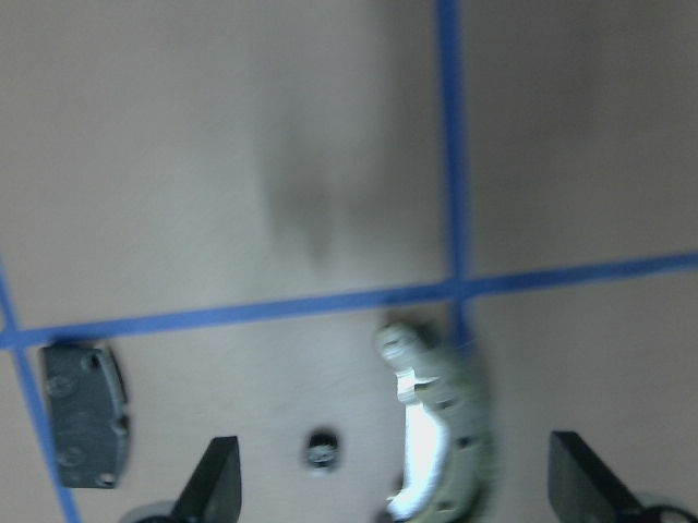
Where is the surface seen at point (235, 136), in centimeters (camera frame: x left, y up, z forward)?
(5.8, 6.4, 25.3)

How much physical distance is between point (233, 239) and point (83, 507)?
205 millimetres

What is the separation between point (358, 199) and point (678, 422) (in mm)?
230

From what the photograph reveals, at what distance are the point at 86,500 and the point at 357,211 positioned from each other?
0.251 m

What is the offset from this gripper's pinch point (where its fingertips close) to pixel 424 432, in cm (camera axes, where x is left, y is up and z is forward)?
(-2.8, -3.6, 11.9)

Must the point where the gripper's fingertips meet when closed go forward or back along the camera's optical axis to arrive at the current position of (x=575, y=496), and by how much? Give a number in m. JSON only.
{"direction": "back", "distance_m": 0.032}

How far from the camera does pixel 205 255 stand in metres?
0.271

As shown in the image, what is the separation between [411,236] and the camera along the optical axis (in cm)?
26.6

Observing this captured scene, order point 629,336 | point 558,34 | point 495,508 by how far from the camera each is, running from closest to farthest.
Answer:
1. point 558,34
2. point 629,336
3. point 495,508

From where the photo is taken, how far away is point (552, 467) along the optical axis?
143 mm

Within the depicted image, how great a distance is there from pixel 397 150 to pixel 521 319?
0.115 m

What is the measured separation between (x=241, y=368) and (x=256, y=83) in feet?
0.509

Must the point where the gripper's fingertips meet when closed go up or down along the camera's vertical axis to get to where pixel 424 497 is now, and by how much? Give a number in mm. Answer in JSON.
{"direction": "down", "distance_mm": 76}

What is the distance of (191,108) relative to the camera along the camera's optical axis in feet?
0.818

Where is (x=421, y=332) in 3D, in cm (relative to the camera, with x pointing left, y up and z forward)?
(-3.8, -3.8, 28.0)

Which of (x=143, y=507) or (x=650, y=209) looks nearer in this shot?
(x=650, y=209)

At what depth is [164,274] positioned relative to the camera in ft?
0.900

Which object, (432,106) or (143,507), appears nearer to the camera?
(432,106)

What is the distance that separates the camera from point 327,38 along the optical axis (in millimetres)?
239

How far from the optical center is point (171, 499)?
316 mm

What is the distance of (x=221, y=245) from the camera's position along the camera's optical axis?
0.883 feet

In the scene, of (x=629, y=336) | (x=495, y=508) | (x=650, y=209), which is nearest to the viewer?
(x=650, y=209)

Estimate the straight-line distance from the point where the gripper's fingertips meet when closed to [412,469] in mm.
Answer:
141

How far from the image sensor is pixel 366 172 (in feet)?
0.844

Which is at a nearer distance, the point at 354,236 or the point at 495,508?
the point at 354,236

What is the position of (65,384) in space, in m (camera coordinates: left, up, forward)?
(0.161, -0.068, 0.285)

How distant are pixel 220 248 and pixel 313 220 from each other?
0.052m
